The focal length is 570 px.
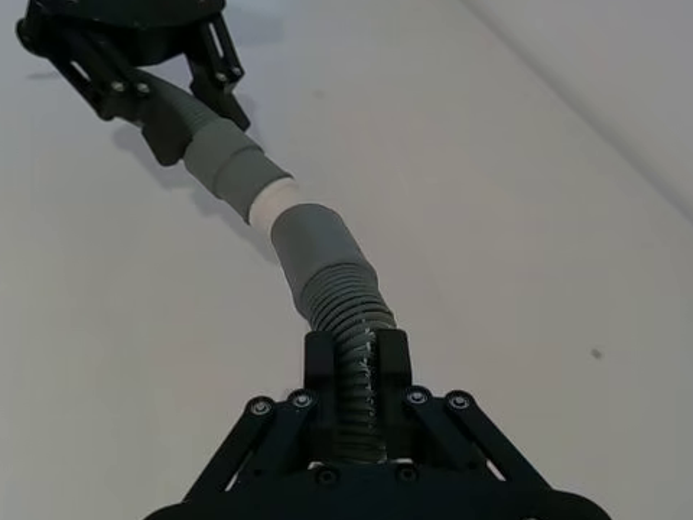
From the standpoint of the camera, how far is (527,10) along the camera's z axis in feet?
1.763

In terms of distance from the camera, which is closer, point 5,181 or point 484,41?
point 5,181

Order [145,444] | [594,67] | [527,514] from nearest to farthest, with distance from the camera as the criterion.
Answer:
1. [527,514]
2. [145,444]
3. [594,67]

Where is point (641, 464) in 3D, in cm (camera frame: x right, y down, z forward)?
(15.5, 10.8, 29.7)

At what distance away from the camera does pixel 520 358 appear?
324mm

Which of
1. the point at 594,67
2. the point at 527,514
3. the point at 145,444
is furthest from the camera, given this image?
the point at 594,67

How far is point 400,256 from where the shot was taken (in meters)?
0.356

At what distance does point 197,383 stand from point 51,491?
78 mm

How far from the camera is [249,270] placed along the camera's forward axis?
1.068ft

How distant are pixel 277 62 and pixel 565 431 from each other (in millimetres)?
342

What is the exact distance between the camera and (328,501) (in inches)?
4.35

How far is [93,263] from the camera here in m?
0.315

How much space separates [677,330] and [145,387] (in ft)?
1.037

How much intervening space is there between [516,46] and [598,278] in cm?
25.8

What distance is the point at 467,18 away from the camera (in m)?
0.541

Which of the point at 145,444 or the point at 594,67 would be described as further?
the point at 594,67

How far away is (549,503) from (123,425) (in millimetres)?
213

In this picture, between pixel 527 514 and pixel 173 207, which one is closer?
pixel 527 514

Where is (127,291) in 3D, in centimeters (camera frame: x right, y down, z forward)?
(-12.0, 1.7, 30.7)

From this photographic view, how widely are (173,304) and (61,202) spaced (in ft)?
0.335

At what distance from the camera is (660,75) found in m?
0.445

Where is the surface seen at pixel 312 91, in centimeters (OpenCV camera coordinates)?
(-2.7, -13.1, 44.3)

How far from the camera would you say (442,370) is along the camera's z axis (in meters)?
0.312
